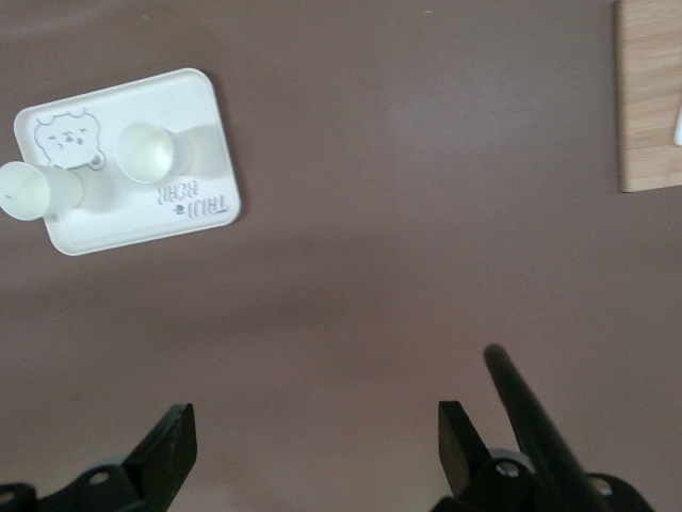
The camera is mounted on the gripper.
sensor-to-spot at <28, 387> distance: 69.8cm
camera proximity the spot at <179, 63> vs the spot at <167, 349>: The spot at <179, 63>
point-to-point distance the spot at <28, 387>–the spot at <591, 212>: 93.5cm
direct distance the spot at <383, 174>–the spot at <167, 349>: 43.6cm
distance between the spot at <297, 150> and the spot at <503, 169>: 28.4cm
